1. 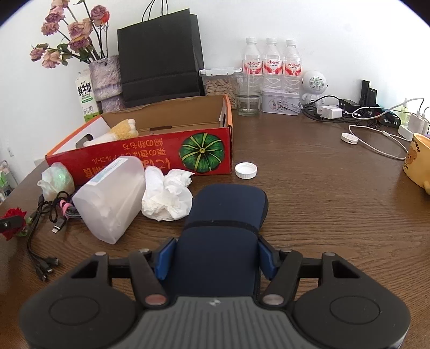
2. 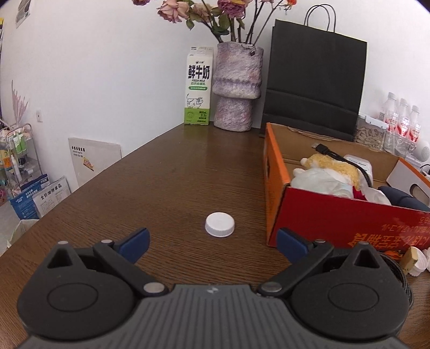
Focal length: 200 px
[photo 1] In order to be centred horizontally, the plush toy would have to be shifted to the right.
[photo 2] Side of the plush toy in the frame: right.
